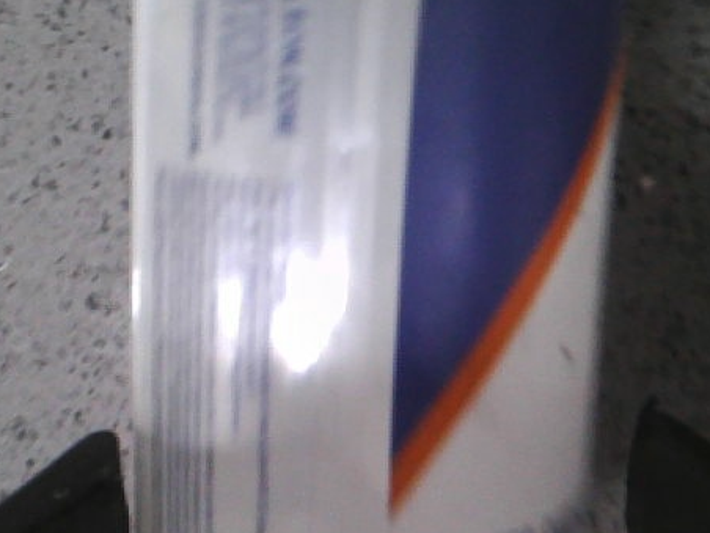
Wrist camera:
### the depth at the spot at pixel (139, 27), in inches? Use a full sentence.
Relative to the camera, the spot at pixel (139, 27) sits at a depth of 3.5 in.

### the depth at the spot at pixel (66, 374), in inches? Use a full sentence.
Relative to the camera, the spot at pixel (66, 374) sits at a depth of 7.3 in.

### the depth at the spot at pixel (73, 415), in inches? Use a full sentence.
Relative to the camera, the spot at pixel (73, 415) sits at a depth of 7.3 in.

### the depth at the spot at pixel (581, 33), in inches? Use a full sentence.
Relative to the camera, the spot at pixel (581, 33) sits at a depth of 3.1 in.

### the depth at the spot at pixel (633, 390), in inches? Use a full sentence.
Relative to the camera, the spot at pixel (633, 390) sits at a depth of 6.2 in.

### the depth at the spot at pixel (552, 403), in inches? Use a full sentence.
Relative to the camera, the spot at pixel (552, 403) sits at a depth of 3.4 in.

